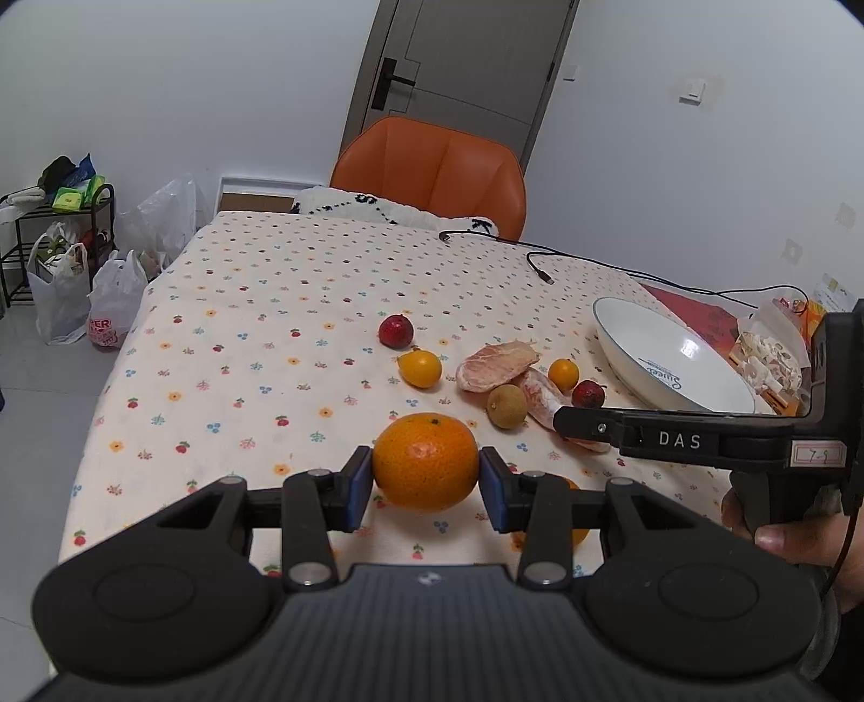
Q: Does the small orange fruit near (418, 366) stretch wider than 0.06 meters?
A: No
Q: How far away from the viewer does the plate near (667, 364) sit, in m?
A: The depth is 0.407 meters.
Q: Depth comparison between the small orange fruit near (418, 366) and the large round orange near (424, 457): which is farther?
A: I'd go with the small orange fruit.
